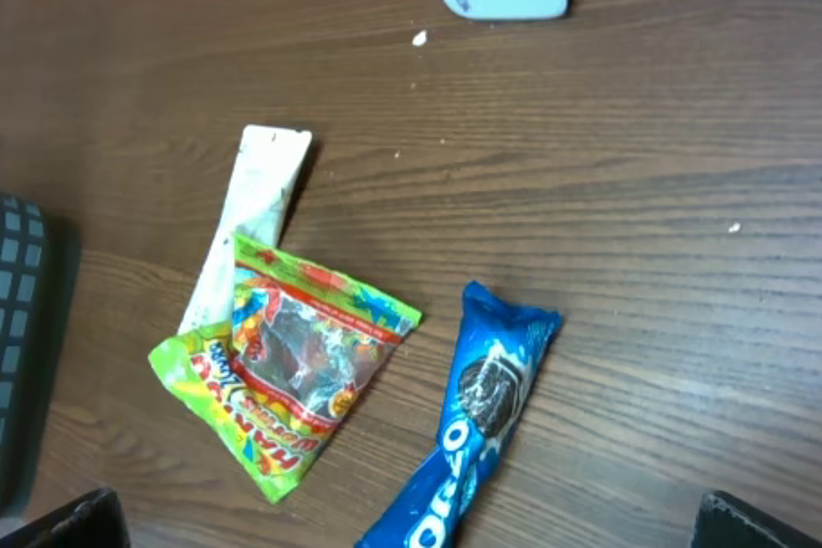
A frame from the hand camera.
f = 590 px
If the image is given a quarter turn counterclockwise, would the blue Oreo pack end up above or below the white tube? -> Above.
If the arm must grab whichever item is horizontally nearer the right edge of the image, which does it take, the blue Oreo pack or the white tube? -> The blue Oreo pack.
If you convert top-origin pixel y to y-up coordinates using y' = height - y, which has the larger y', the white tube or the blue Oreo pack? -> The white tube.
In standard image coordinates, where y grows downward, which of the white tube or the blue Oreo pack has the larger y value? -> The blue Oreo pack.
